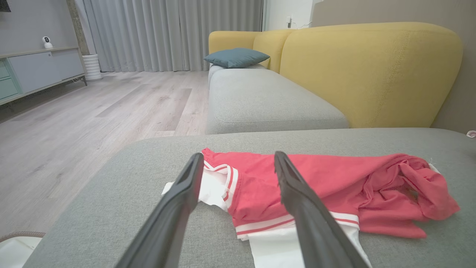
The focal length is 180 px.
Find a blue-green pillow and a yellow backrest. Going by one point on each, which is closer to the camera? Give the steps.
Blue-green pillow: pixel (237, 58), depth ≈ 163.8 cm
Yellow backrest: pixel (379, 68), depth ≈ 62.4 cm
Comparison: 62.4 < 163.8
Answer: yellow backrest
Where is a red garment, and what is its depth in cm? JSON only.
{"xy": [385, 190], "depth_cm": 27.4}
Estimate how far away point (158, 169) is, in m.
0.36
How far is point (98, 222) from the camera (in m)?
0.26
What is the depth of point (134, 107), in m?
1.73
